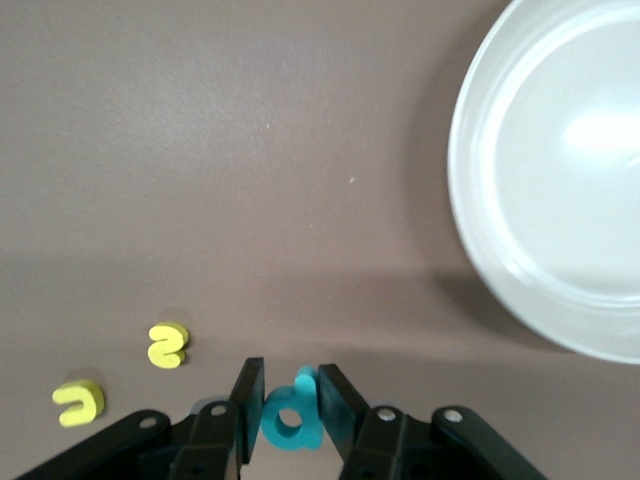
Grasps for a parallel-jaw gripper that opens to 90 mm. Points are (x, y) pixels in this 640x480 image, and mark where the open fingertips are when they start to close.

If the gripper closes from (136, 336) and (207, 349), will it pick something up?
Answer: Yes

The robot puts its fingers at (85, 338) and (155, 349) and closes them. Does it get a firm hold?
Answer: No

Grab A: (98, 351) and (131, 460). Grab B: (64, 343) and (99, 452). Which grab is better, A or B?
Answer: B

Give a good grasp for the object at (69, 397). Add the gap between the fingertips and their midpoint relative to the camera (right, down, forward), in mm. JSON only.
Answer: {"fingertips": [[49, 407], [118, 389]], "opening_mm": 45, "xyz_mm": [-141, 93, 227]}

